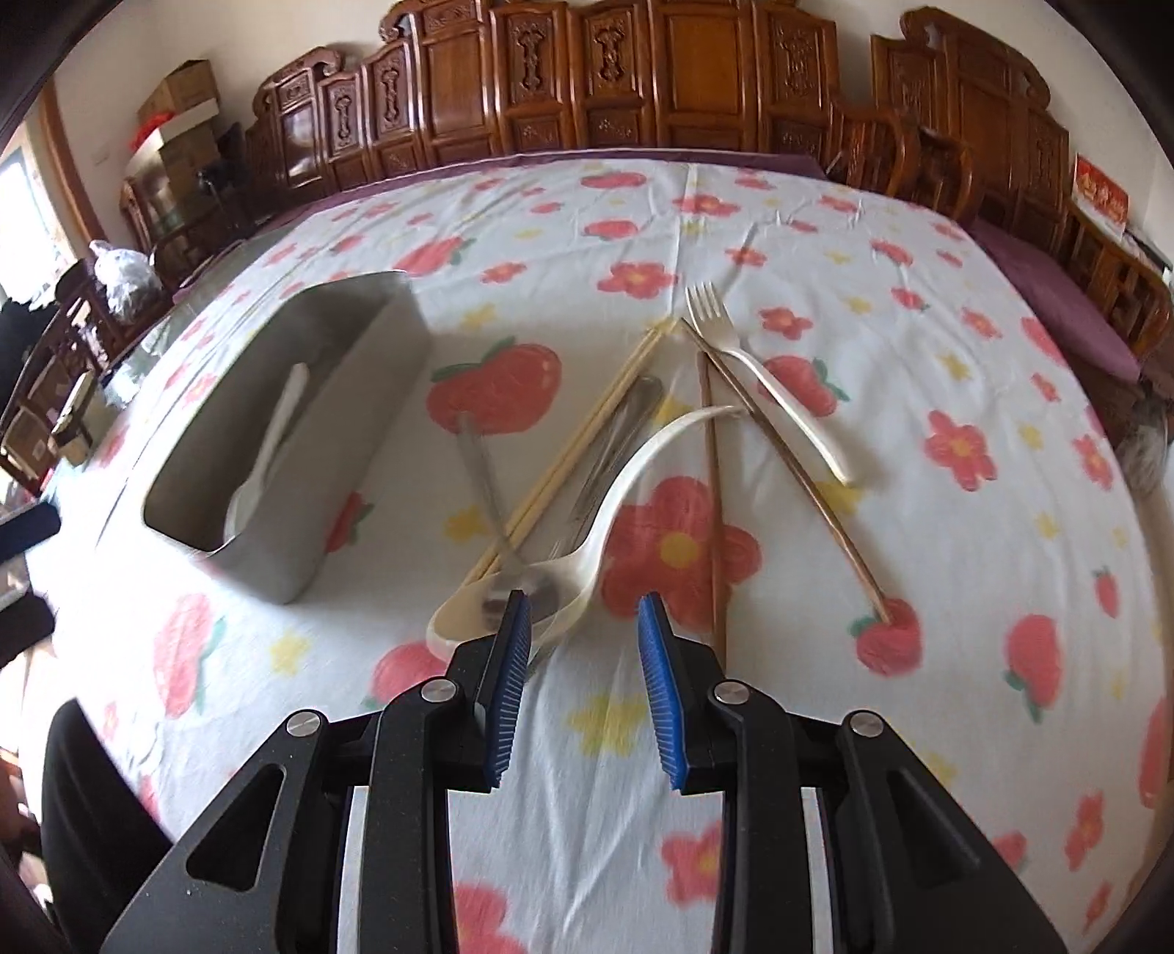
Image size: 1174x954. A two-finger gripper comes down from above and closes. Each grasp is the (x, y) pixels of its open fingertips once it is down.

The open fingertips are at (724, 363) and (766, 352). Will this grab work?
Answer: No

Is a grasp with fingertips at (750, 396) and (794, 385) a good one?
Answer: Yes

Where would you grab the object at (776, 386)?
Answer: [[767, 417], [811, 400]]

